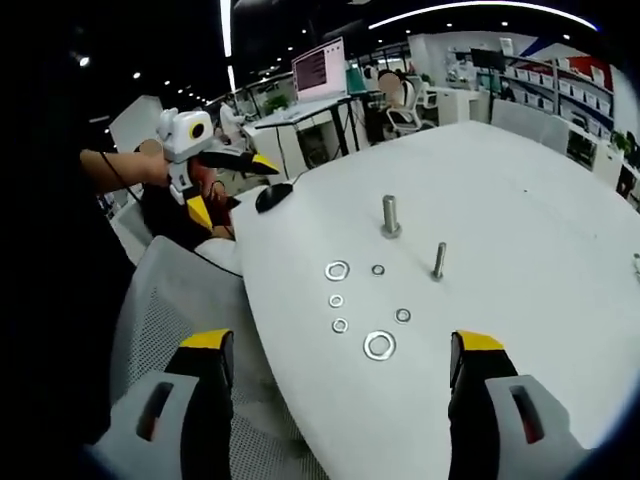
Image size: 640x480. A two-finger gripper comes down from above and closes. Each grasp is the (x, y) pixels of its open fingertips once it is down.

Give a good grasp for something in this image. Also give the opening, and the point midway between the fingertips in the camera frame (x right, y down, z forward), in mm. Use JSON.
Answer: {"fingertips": [[374, 215], [405, 212]], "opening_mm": 48, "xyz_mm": [94, -45, 306]}

